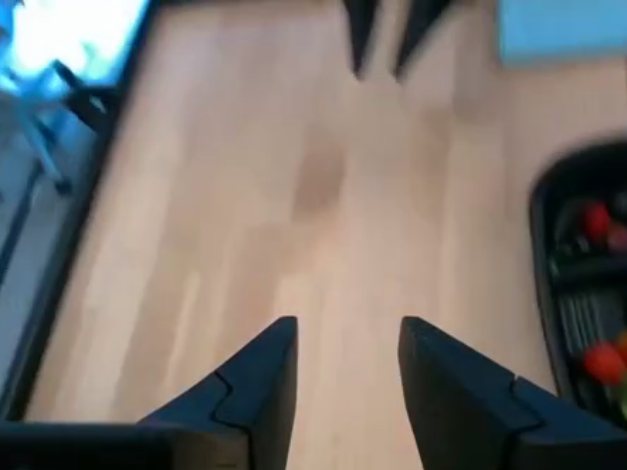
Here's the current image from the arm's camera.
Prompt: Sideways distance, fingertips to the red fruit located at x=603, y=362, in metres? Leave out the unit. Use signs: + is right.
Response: 0.196

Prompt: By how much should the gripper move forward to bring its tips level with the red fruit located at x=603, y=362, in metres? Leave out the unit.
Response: 0.180

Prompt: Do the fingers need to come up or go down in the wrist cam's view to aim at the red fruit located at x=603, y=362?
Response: down

